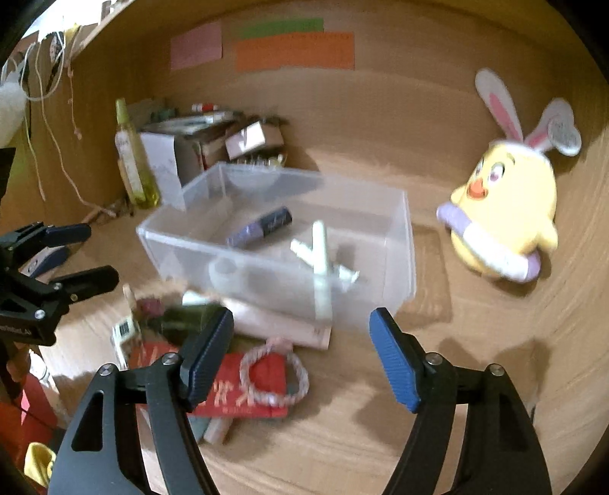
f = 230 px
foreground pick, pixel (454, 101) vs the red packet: The red packet
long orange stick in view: No
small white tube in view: Yes
